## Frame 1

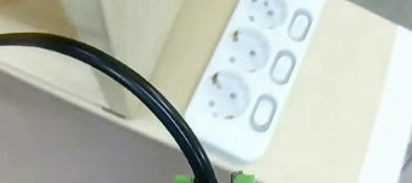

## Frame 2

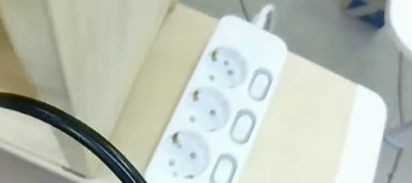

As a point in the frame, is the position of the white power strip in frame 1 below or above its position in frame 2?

Above.

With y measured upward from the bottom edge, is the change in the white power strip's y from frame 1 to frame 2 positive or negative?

Negative.

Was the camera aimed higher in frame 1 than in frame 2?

No.

